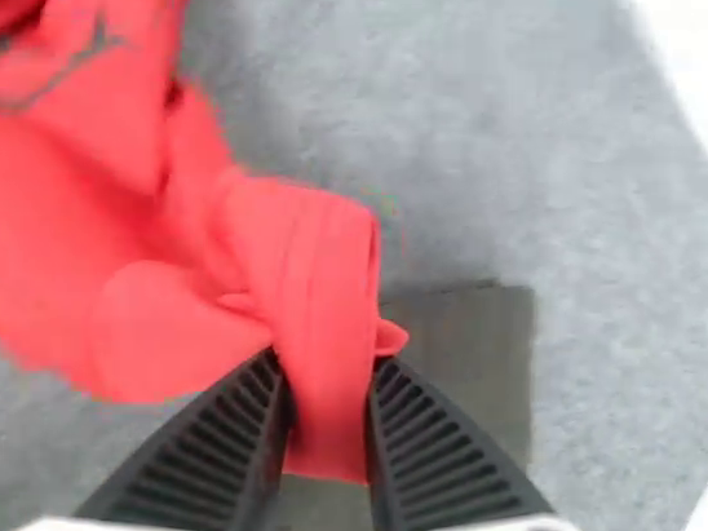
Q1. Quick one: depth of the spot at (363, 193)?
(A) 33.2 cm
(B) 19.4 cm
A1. A

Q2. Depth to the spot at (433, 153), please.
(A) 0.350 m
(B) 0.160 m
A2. A

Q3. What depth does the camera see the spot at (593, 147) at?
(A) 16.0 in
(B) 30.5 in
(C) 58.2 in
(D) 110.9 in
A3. A

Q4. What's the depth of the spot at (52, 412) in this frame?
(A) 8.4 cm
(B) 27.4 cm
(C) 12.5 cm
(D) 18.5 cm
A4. B

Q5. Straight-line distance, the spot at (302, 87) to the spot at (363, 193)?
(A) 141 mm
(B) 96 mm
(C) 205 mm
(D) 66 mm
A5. D

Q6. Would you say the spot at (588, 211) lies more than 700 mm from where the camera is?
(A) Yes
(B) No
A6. B

